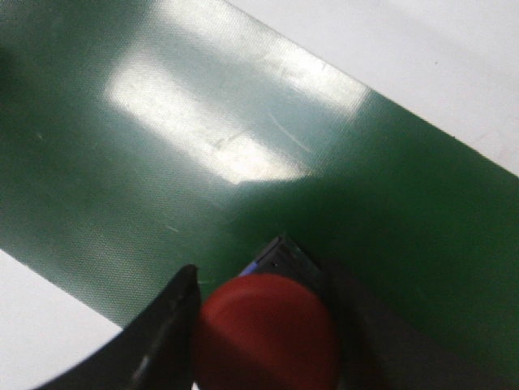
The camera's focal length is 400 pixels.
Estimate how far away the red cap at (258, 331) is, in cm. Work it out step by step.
Actual size ≈ 3.4 cm
Opposite edges: (194, 331), (336, 331)
Size in pixels = 336 − 194 = 142 px
Distance from the camera = focal length × actual size / size in pixels = 400 × 3.4 / 142 = 9.6 cm
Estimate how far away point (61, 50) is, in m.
0.174
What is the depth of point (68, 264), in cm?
17.8
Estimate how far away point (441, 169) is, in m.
0.173
